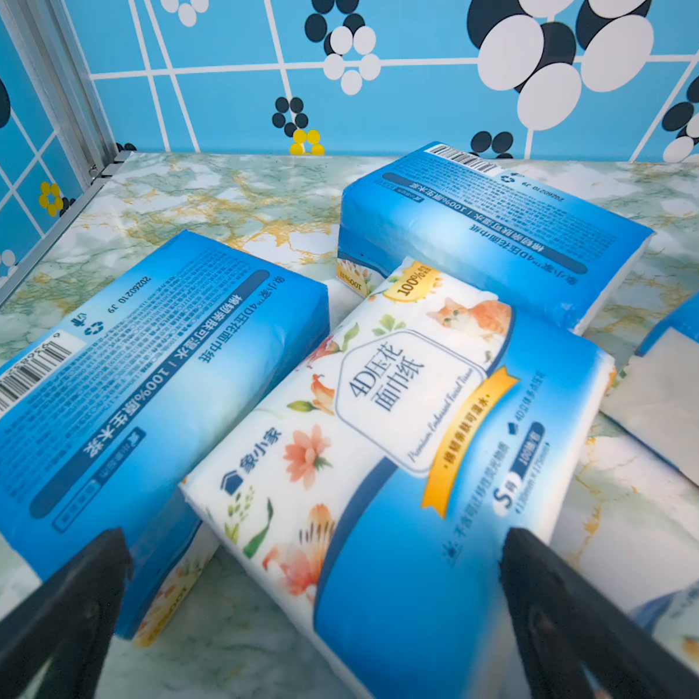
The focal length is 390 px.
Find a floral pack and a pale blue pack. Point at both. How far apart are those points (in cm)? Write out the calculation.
Floral pack: pixel (409, 447), depth: about 11.7 cm
Pale blue pack: pixel (71, 442), depth: about 12.3 cm
Gap across the image: about 10.5 cm
Depth gap = 12.3 - 11.7 = 0.6 cm
Distance = sqrt(gap across the image^2 + depth gap^2) = sqrt(10.5^2 + 0.6^2) = 10.5 cm
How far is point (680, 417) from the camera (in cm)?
16.8
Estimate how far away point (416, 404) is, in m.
0.126
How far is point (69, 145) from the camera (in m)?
0.419
